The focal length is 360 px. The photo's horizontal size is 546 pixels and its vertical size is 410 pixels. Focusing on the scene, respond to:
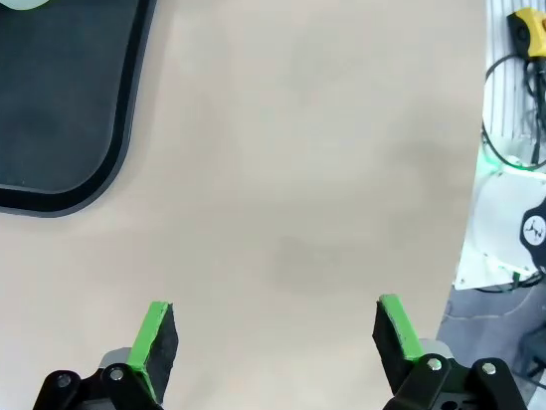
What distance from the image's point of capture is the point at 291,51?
24.4cm

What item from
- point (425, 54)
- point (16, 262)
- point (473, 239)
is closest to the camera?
point (16, 262)

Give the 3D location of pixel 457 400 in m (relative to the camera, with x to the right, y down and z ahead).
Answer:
(0.053, 0.056, 0.083)

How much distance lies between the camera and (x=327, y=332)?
295mm

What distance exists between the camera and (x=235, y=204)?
254 millimetres

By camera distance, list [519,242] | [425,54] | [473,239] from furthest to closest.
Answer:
[473,239] > [519,242] > [425,54]

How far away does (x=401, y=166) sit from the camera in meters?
0.284

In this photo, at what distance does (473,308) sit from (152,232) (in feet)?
4.934

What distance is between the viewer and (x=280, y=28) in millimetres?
239

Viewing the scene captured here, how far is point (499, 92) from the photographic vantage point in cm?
46.2

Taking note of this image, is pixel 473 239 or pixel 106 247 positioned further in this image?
pixel 473 239

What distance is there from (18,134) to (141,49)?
0.343ft

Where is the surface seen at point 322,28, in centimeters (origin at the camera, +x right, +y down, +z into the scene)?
(3.7, -13.3, 24.7)

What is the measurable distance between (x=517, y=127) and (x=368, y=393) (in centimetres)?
45.8

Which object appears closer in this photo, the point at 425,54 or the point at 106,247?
the point at 106,247

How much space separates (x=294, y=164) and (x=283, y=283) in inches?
3.59

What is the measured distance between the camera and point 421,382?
0.264 ft

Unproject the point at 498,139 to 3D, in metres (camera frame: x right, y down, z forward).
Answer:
(0.340, -0.099, 0.464)

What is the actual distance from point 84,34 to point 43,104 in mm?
55

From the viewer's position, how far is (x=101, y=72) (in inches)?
8.29

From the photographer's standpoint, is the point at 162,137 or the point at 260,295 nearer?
the point at 162,137

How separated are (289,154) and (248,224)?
0.058 meters

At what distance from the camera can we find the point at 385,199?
28.5 centimetres
